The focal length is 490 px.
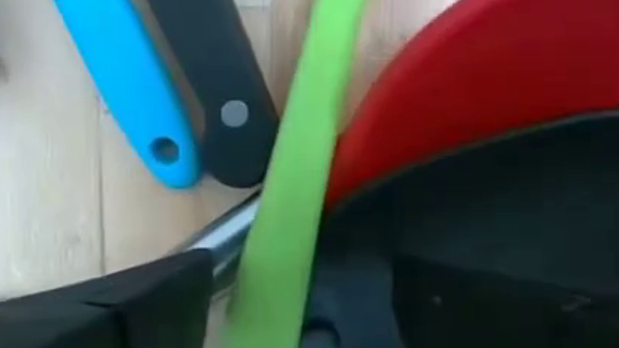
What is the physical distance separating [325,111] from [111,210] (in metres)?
0.062

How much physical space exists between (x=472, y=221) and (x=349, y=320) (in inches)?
1.43

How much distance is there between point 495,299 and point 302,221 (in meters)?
0.041

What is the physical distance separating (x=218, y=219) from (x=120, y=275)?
4.3 cm

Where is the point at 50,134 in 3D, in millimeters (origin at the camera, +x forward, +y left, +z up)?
(117, 66, 10)

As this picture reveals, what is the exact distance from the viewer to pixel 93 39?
10.4 centimetres

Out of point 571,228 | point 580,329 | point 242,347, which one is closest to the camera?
point 580,329

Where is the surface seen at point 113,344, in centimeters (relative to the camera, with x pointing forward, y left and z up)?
(5.1, 2.2, -1.9)

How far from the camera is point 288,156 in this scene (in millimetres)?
101

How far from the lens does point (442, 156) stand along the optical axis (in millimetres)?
111

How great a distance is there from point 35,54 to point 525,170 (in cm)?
12.0

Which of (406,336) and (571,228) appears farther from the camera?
(571,228)

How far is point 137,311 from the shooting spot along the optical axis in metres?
0.058

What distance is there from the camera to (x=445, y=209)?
0.375 feet

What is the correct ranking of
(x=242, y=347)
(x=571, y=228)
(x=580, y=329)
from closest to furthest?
(x=580, y=329), (x=242, y=347), (x=571, y=228)

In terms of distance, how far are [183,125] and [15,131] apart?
0.152 feet

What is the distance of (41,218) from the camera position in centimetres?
12.0

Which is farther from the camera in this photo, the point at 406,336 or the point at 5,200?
the point at 5,200

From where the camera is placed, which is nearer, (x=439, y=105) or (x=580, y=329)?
(x=580, y=329)

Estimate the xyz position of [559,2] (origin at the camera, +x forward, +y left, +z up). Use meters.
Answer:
(0.106, -0.050, 0.035)

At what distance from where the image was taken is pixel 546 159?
11.4cm

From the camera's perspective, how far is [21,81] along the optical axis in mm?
115

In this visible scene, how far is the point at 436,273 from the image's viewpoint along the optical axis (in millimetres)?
87
